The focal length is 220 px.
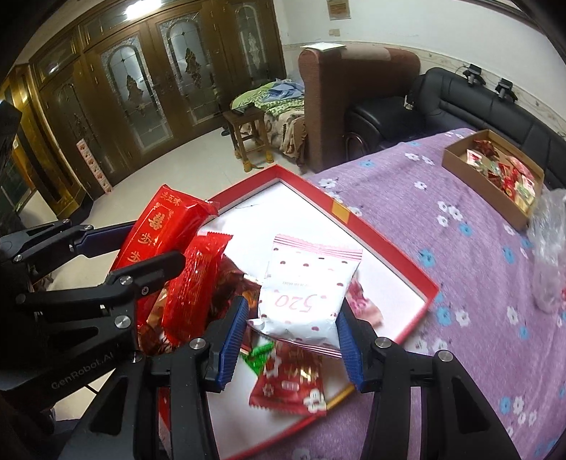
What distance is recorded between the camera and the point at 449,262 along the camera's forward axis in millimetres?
204

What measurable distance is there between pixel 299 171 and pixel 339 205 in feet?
4.859

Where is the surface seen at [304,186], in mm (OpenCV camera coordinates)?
(27, -55, 277)

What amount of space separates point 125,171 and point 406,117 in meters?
3.038

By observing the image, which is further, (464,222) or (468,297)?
(464,222)

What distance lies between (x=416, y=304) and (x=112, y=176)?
3181mm

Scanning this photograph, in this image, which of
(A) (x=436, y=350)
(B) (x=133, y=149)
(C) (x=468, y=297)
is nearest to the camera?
(A) (x=436, y=350)

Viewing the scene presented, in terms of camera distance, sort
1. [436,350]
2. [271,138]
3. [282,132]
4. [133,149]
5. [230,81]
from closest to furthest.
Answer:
[436,350] → [282,132] → [271,138] → [133,149] → [230,81]

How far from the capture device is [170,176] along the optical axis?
201.6 centimetres

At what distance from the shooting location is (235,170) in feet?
6.045

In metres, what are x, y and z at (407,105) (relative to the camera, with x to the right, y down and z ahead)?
(0.813, -0.839, 1.122)

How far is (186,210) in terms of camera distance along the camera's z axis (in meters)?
0.128

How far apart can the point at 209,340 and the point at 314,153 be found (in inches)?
59.12

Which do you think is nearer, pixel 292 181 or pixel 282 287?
pixel 282 287

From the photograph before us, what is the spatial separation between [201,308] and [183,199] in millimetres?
89

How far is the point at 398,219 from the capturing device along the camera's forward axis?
254 mm

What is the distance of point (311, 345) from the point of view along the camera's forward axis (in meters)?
0.097

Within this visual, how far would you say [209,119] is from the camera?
2.593 metres

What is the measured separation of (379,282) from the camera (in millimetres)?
197

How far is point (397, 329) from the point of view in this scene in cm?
16.4

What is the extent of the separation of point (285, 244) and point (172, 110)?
2.930 m

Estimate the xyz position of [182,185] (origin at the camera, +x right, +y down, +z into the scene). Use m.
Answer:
(-0.917, -0.416, 1.849)

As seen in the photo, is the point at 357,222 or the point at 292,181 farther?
the point at 292,181
